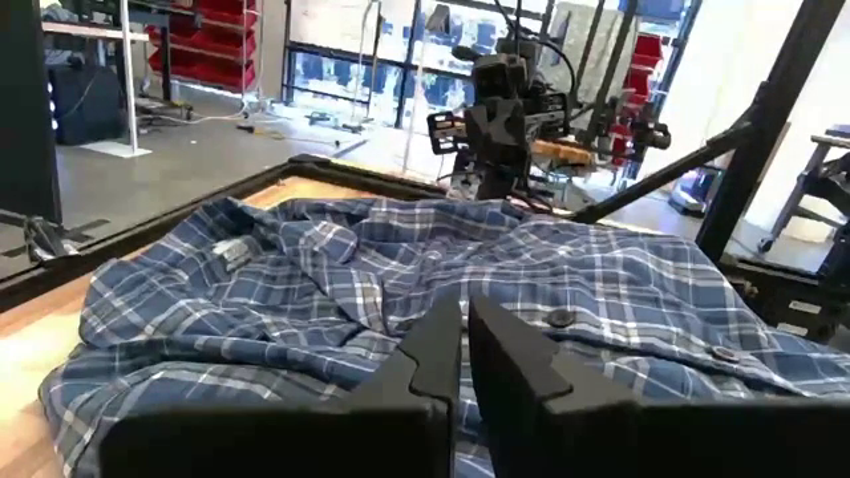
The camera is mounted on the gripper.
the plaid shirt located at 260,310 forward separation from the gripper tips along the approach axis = 21 cm
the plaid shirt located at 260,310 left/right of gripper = Left
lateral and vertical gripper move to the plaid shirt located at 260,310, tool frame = 15 cm to the left, 12 cm down
